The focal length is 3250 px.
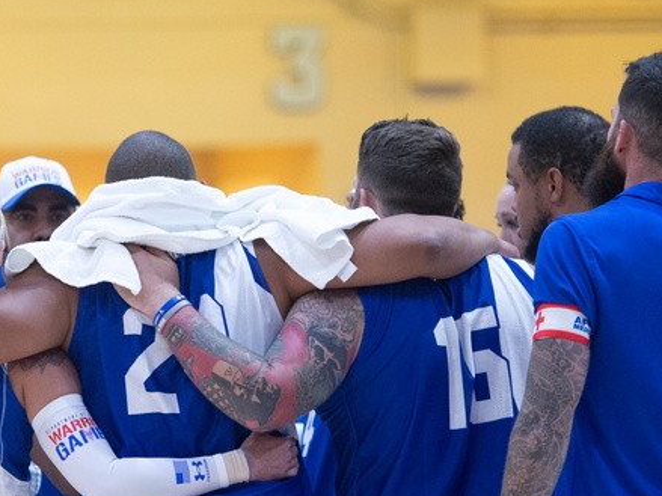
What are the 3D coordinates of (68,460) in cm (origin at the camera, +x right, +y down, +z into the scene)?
(-47, 38, 583)

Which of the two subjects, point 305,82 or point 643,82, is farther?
point 305,82

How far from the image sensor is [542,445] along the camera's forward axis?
5783mm

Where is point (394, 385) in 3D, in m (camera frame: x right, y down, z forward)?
(0.12, 0.26, 6.26)

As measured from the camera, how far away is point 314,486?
698 centimetres

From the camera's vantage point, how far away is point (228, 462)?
19.3 feet

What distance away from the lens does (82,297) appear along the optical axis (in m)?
6.05

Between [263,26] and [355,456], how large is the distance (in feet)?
62.7

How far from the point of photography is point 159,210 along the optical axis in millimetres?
6094

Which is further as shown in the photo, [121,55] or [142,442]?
[121,55]

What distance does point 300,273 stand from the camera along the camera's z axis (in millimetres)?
6037

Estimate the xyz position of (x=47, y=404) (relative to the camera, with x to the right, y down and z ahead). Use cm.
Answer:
(-52, 29, 596)

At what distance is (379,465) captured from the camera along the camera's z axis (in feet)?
20.7

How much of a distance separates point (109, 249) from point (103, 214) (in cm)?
13

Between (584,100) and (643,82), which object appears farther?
(584,100)

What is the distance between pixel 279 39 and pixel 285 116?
598 mm

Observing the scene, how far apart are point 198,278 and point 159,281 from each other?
159 mm

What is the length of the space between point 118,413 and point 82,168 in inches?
788

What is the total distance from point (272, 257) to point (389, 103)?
19.6 m

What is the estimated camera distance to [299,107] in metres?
25.3

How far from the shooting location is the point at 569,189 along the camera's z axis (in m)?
7.31
